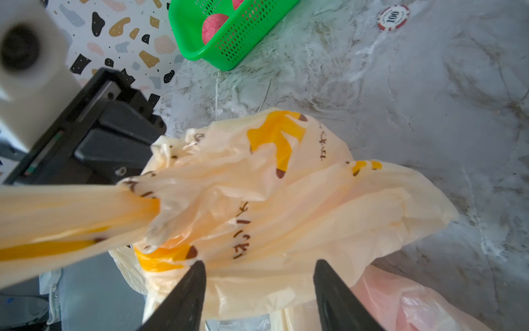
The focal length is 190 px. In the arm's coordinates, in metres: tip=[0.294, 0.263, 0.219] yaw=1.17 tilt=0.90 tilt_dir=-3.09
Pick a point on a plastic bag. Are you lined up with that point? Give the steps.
Plastic bag: at (406, 306)
Going straight down, the gripper lands at: (330, 245)
Gap right in the picture ≈ 0.070 m
Gap up in the picture ≈ -0.038 m
Picture right, in the arm's axes = (cos(yaw), sin(yaw)) = (cos(1.17), sin(1.17)) = (0.390, 0.921)
Picture up, in the arm's axes = (-sin(yaw), cos(yaw)) = (-0.921, 0.390)
Move = gap right * picture right + gap up * picture up = 0.070 * (0.390, 0.921) + (-0.038) * (-0.921, 0.390) = (0.062, 0.050) m
Goal = tip + move = (0.294, 0.263) + (0.062, 0.050) = (0.356, 0.313) m
Length of the move = sqrt(0.062^2 + 0.050^2) = 0.080 m
Lined up (within 0.02 m)? 0.080 >= 0.02, so no
